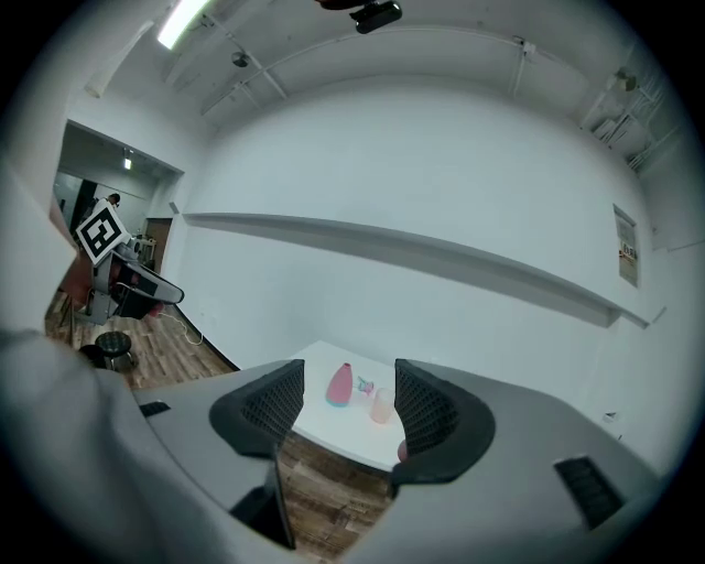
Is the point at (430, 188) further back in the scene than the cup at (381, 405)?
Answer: yep
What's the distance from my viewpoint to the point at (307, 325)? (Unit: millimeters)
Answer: The point at (307, 325) sits about 1104 mm away.
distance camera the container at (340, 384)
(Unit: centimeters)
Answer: The container at (340, 384) sits about 49 cm away.
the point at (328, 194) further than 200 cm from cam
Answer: nope
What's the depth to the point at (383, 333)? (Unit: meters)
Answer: The depth is 0.94 m.
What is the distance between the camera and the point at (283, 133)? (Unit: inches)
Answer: Around 48 in.
